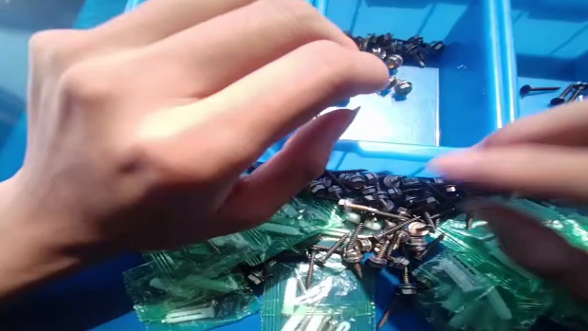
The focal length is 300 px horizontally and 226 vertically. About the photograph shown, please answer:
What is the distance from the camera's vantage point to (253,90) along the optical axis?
70mm

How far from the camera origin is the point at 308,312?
0.470ft

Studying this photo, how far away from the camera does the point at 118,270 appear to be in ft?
0.469

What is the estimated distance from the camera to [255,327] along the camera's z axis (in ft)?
0.461

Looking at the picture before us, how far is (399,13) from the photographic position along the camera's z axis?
0.716 ft

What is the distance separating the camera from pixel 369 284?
15.6 cm

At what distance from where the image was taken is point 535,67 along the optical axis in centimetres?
25.0
